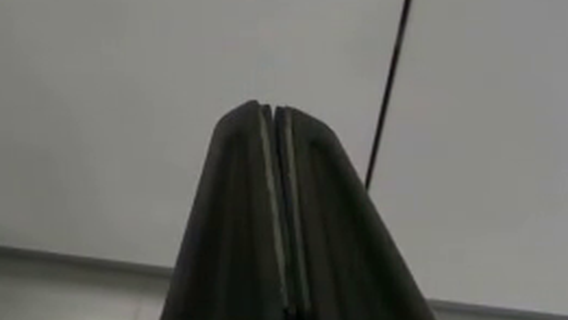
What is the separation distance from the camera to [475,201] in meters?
0.58

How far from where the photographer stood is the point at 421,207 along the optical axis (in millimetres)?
595

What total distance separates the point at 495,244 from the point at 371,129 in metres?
0.19

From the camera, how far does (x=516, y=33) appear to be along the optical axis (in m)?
0.45

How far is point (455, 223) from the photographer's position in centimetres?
60.9

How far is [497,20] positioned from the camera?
1.438 feet

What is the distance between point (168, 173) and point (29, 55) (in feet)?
0.50

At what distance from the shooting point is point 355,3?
1.422ft

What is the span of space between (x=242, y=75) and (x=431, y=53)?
125mm

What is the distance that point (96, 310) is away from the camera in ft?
2.55

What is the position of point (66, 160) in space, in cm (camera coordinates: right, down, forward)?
(-18.1, 0.0, 57.8)

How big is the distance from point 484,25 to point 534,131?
110 mm

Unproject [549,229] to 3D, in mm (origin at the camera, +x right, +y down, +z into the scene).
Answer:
(217, 57, 607)

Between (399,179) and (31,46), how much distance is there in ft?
0.96

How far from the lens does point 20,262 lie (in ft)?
2.65

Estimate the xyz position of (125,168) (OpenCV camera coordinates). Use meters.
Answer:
(-0.132, 0.008, 0.583)

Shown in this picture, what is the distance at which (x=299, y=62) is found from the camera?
0.47 meters
